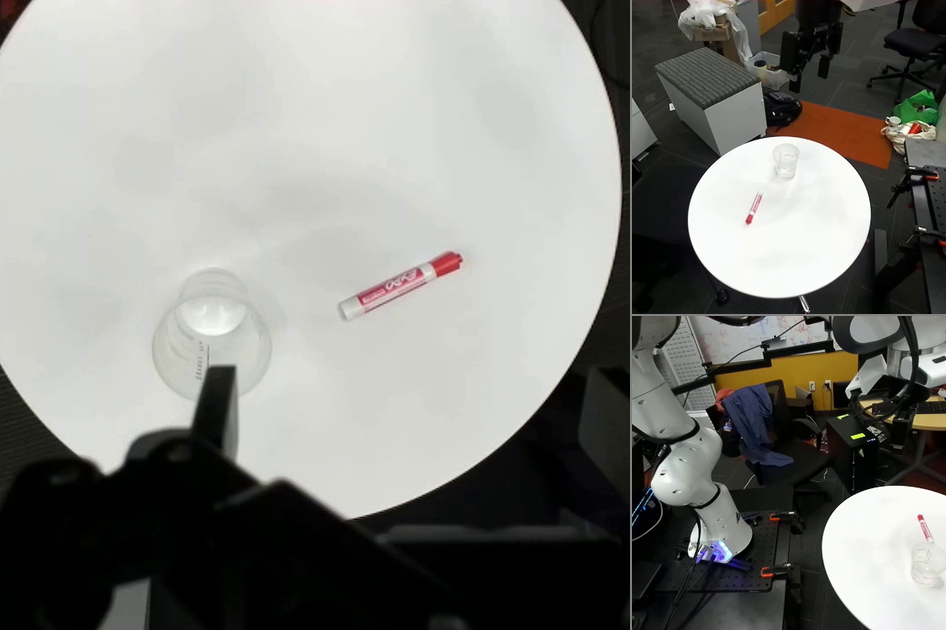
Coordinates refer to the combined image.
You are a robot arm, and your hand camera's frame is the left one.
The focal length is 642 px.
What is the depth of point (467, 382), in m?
0.651
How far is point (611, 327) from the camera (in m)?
1.474
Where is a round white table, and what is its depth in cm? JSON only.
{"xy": [99, 158], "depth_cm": 53.8}
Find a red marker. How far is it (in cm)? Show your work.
Location: (401, 287)
Edges: (340, 312), (461, 256)
Apparent size = √((461 - 340)² + (312 - 256)²) = 133 px
Actual size ≈ 12.0 cm
Distance from the camera = focal length · actual size / apparent size = 642 · 12.0 / 133 = 57.9 cm
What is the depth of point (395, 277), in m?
0.598
